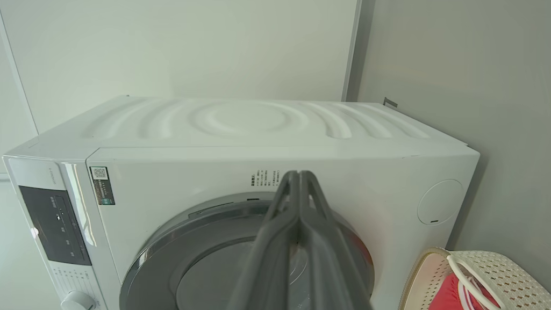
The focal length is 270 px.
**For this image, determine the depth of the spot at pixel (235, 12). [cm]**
72 cm

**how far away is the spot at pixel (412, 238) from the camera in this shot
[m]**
0.43 m

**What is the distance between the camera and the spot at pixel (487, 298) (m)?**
0.31 m

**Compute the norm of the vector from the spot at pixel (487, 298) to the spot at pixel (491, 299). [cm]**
3 cm

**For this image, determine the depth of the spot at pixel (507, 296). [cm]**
30 cm

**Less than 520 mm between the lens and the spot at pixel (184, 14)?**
No

